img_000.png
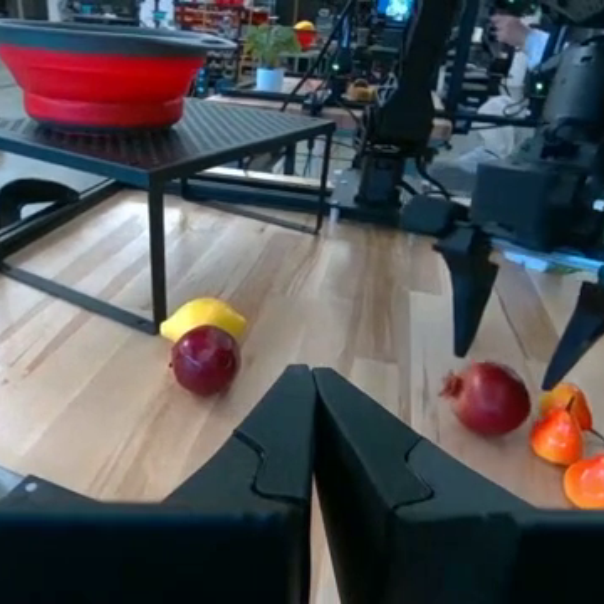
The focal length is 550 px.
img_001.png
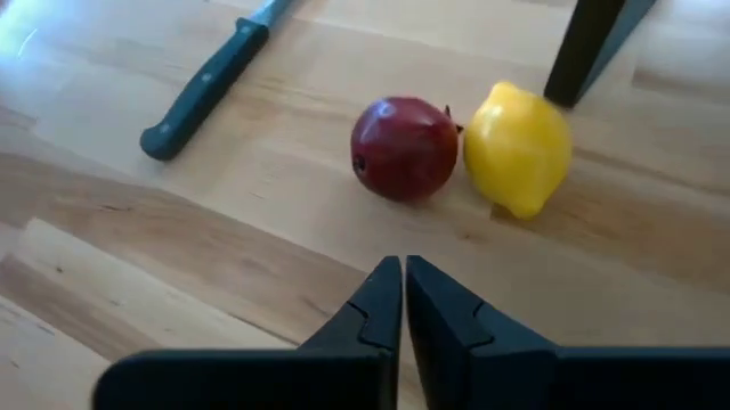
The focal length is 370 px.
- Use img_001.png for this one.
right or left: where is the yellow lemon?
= right
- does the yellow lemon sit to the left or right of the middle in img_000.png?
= left
